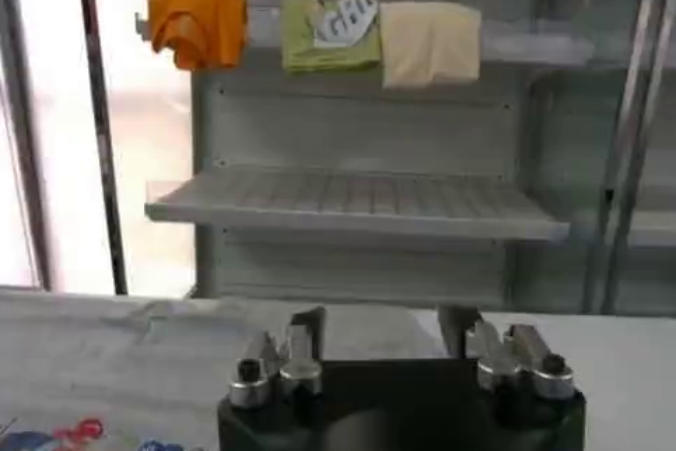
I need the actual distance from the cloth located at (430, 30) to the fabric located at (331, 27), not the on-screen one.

~19.0cm

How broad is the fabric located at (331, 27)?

~18.1cm

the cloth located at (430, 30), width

~18.6cm

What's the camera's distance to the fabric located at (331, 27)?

~88.1cm

